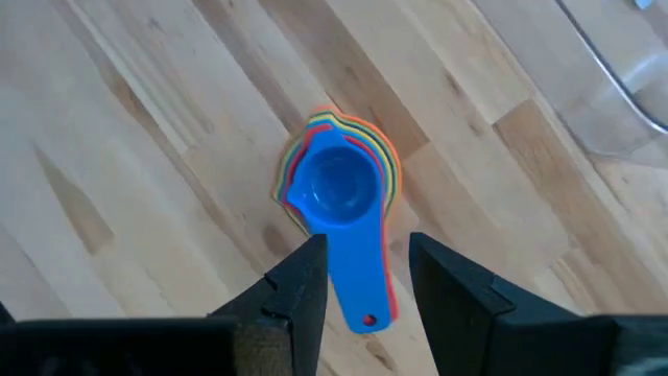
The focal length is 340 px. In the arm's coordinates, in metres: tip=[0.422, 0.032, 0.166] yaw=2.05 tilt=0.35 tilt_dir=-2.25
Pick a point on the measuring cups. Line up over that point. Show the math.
Measuring cups: pixel (336, 193)
Going straight down, the gripper lands at: (381, 213)
Error right in the picture ≈ -0.029 m
Error up in the picture ≈ 0.012 m
Picture right, in the arm's axes = (cos(yaw), sin(yaw)) = (cos(2.05), sin(2.05)) = (-0.461, 0.887)
Picture up, in the arm's axes = (-sin(yaw), cos(yaw)) = (-0.887, -0.461)
Move = error right * picture right + error up * picture up = -0.029 * (-0.461, 0.887) + 0.012 * (-0.887, -0.461) = (0.003, -0.031) m
New position = tip + move = (0.422, 0.032) + (0.003, -0.031) = (0.425, 0.001) m
Distance to move = sqrt(0.003^2 + (-0.031)^2) = 0.031 m
Already lined up (within 0.02 m)? 0.031 >= 0.02, so no
